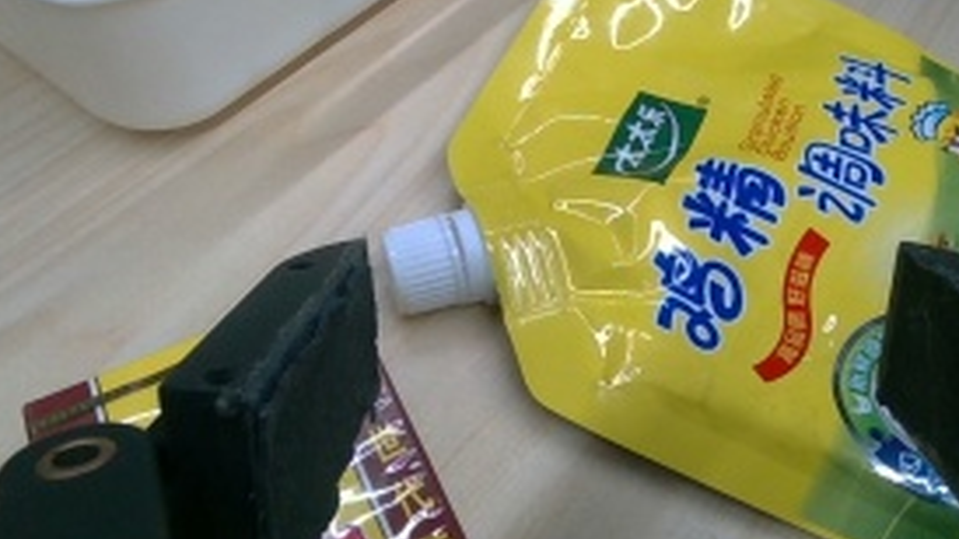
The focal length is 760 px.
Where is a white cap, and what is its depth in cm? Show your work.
Pixel: (435, 260)
Edge pixels: (390, 272), (487, 254)
Apparent size = √((487 − 390)² + (272 − 254)²) = 99 px
True size ≈ 2.1 cm
Depth = focal length × true size ÷ apparent size = 760 × 2.1 ÷ 99 = 16.1 cm
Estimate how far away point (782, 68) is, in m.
0.207
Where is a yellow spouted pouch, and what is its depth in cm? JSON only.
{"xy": [803, 208], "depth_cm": 17.8}
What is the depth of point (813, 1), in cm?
22.6
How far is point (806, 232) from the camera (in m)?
0.175
